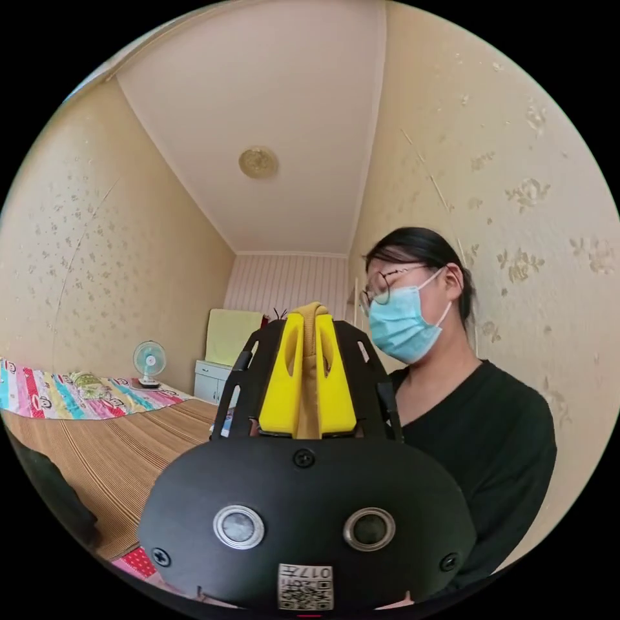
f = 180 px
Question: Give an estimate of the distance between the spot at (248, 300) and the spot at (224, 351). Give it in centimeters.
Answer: The real-world distance between the spot at (248, 300) and the spot at (224, 351) is approximately 105 cm.

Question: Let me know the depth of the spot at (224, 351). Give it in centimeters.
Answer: The z-distance from the camera to the spot at (224, 351) is 273 cm.

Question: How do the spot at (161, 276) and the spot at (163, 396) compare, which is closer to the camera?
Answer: Of the spot at (163, 396) and the spot at (161, 276), the one nearer the lens is the spot at (163, 396).

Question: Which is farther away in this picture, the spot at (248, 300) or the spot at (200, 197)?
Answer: Measured from the camera, the farther of the spot at (248, 300) and the spot at (200, 197) is the spot at (248, 300).

